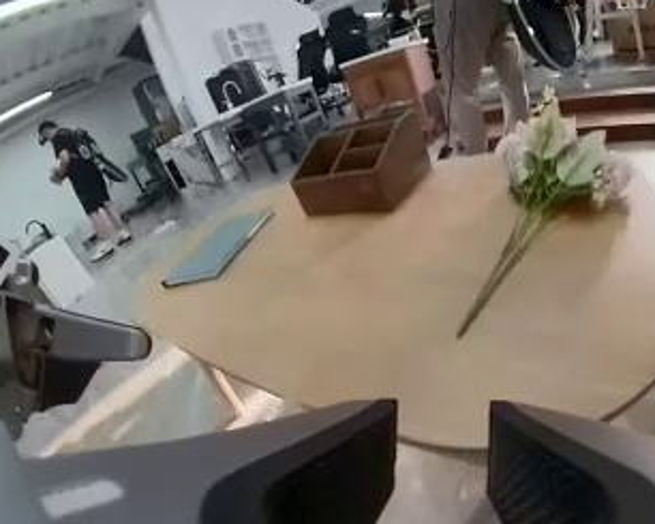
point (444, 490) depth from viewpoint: 49.8 centimeters
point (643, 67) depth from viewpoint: 125.4 centimeters
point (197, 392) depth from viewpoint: 109.4 centimeters
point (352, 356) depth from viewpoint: 27.1 centimeters
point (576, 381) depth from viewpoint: 15.2 centimeters
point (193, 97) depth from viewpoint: 413.4 centimeters
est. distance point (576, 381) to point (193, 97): 496.6 centimeters
